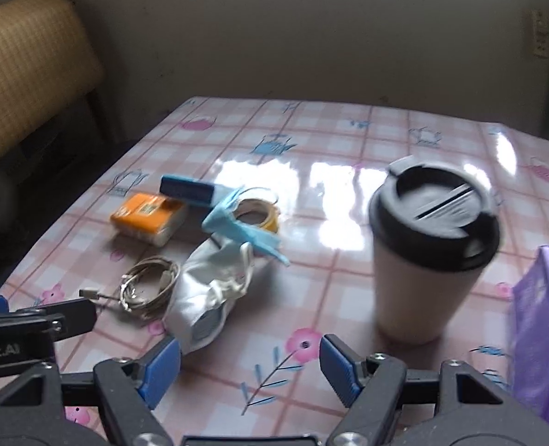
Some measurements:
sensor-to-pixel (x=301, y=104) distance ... 58.7 centimetres
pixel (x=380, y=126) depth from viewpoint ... 50.5 centimetres
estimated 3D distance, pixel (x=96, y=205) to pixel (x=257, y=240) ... 26.4 centimetres
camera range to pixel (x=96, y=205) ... 41.6 centimetres
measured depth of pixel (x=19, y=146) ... 82.7 centimetres
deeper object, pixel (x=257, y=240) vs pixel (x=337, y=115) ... pixel (x=337, y=115)
